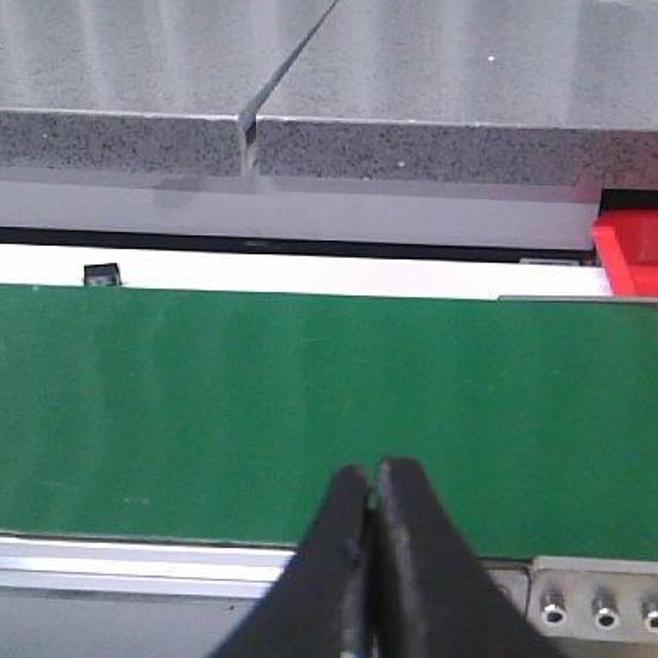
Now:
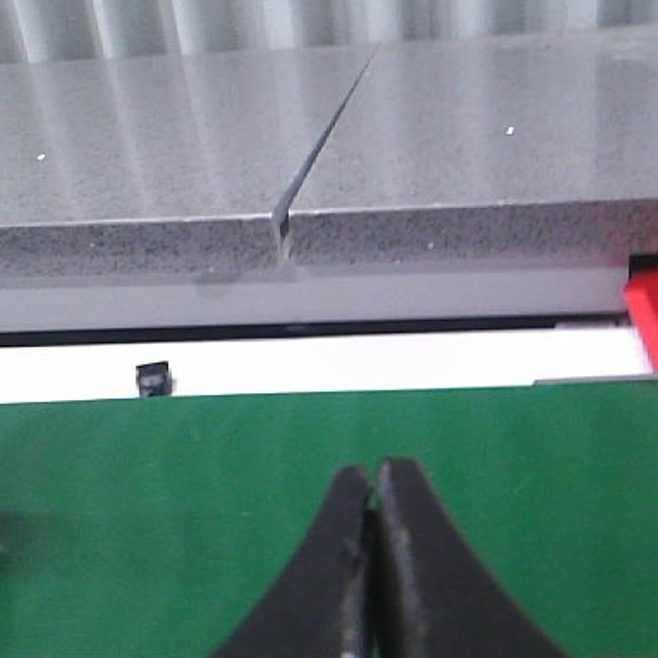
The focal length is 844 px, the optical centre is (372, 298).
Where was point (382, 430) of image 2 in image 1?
[337, 332]
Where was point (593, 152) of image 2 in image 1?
[573, 84]
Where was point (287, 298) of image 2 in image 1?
[248, 209]
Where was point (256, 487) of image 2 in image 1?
[202, 377]
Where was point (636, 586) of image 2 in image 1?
[587, 491]
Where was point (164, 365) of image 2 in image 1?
[113, 266]
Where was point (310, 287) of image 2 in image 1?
[272, 200]
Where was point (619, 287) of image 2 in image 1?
[588, 224]
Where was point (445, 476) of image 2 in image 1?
[400, 379]
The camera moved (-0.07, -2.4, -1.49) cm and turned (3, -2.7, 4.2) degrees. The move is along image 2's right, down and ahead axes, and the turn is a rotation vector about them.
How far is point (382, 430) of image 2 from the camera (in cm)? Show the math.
Same point in image 1: (337, 332)
Lens distortion: small
Corrected for the turn = (337, 332) rotated by (-3, 2.7, -4.2) degrees = (381, 377)
Parallax in y = 377 - 430 = -53 px
Pixels from centre = 377 - 298 = 79 px
Depth = (focal length · move down - pixels from centre · move ahead) / parallax = (844 · (-2.4) - 79 · (-1.49)) / (-53) = (-2025.6 - (-117.71)) / (-53) = -1907.89 / (-53) = 36.0 cm
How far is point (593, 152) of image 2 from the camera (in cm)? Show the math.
Same point in image 1: (573, 84)
Lens distortion: small
Corrected for the turn = (573, 84) rotated by (-3, 2.7, -4.2) degrees = (598, 113)
Parallax in y = 113 - 152 = -39 px
Pixels from centre = 113 - 298 = -185 px
Depth = (focal length · move down - pixels from centre · move ahead) / parallax = (844 · (-2.4) - (-185) · (-1.49)) / (-39) = (-2025.6 - 275.65) / (-39) = -2301.25 / (-39) = 59.0 cm
